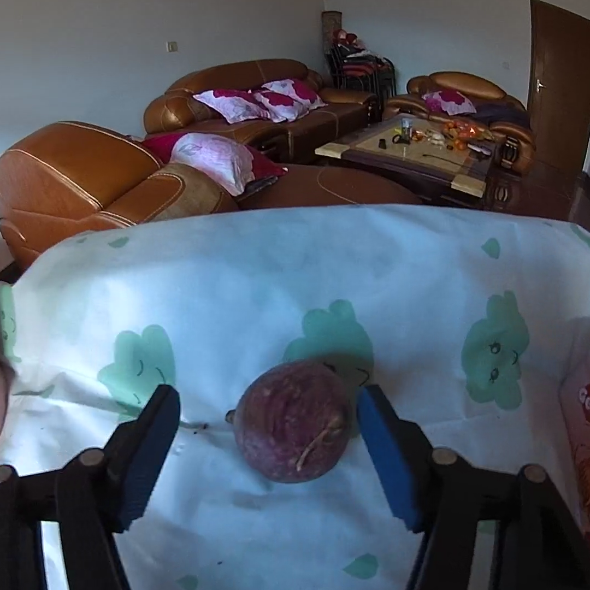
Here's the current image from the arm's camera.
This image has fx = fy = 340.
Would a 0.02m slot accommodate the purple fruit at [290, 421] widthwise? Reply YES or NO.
NO
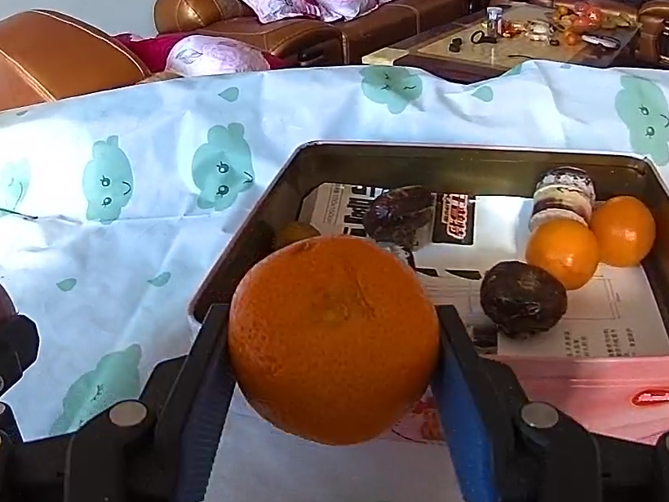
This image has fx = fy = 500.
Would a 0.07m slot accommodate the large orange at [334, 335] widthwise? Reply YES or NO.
YES
